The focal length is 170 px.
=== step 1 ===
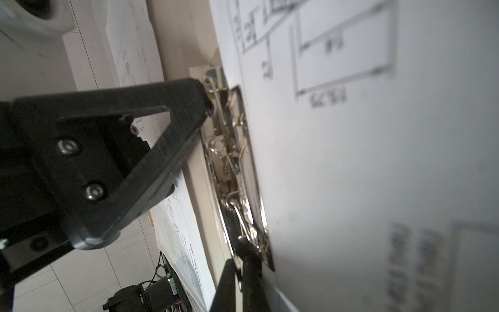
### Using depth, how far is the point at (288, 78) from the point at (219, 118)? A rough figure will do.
Approx. 41 mm

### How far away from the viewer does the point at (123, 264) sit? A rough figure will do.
Approx. 691 mm

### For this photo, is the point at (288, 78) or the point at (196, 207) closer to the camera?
The point at (288, 78)

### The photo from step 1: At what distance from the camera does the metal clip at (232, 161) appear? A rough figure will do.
Approx. 78 mm

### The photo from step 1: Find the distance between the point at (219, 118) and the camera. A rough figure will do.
Approx. 79 mm

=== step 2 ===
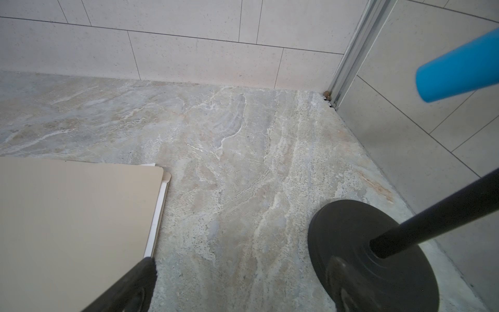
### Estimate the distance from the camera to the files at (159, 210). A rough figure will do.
Approx. 187 mm

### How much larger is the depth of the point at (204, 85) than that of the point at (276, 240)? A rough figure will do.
Approx. 204 mm

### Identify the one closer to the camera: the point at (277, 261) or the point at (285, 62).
The point at (277, 261)

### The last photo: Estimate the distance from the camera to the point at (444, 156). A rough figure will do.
Approx. 220 mm

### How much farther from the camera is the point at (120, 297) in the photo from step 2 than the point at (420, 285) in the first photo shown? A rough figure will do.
32 mm

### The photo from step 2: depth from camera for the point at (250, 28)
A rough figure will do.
Approx. 354 mm

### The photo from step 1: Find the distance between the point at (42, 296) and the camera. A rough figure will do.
Approx. 577 mm

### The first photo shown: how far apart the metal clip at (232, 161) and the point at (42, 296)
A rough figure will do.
Approx. 924 mm

